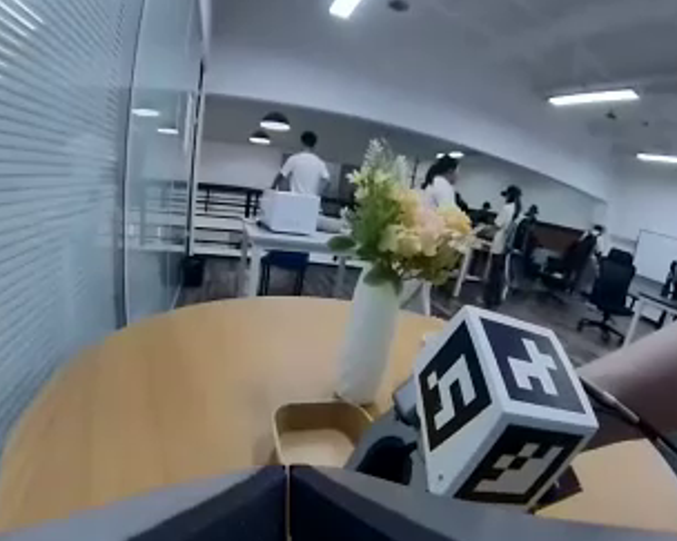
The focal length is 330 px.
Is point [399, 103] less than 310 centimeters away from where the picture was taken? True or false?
False
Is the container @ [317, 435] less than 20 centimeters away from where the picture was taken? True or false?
False
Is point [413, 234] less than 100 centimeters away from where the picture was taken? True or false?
True
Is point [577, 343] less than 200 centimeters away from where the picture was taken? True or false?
False
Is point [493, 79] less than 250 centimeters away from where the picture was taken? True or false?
False
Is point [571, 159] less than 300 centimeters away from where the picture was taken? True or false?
False
